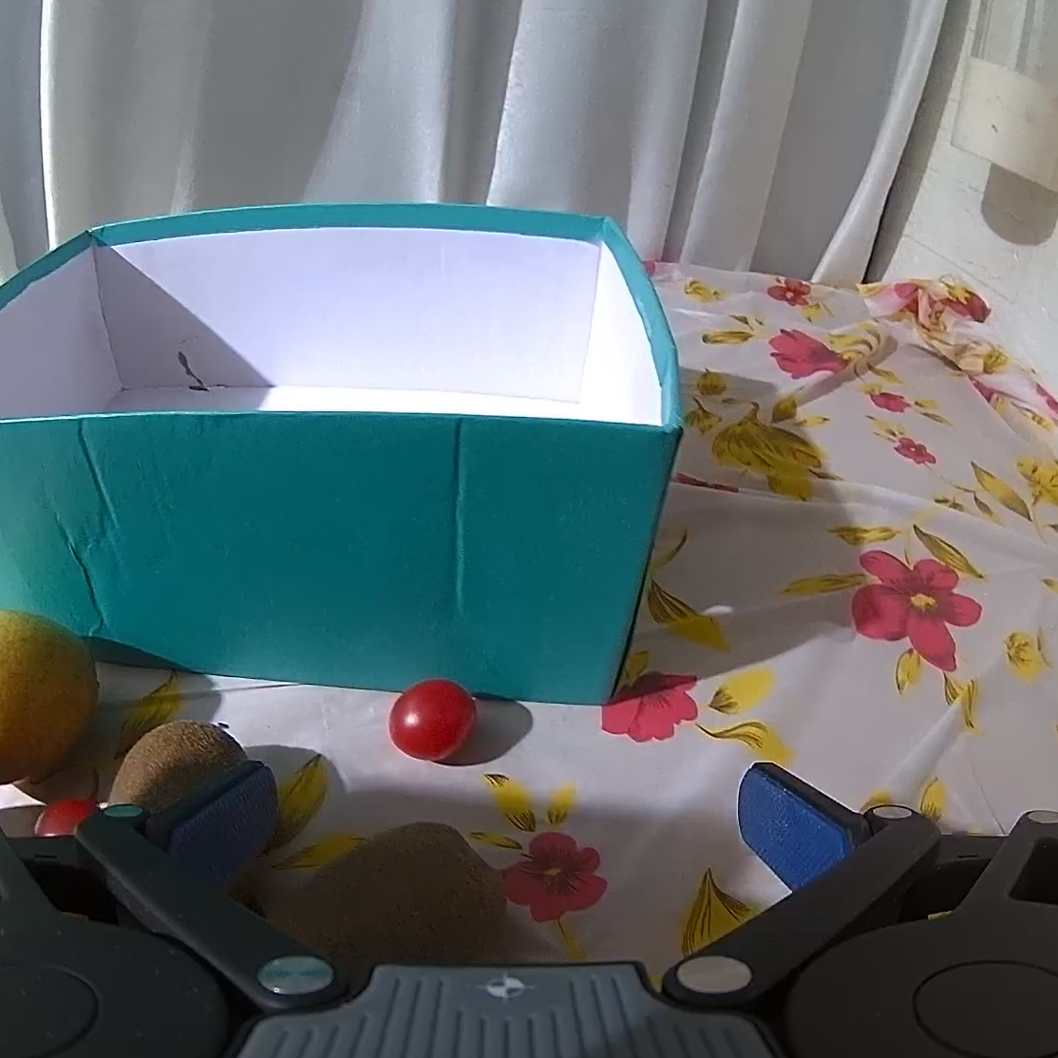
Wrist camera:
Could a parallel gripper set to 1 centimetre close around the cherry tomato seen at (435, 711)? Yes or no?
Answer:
no
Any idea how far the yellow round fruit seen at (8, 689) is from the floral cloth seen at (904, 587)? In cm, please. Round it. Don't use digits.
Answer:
thirty-six centimetres
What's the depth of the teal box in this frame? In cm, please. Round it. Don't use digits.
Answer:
seventeen centimetres
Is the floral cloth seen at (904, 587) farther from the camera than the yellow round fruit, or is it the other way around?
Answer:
the floral cloth
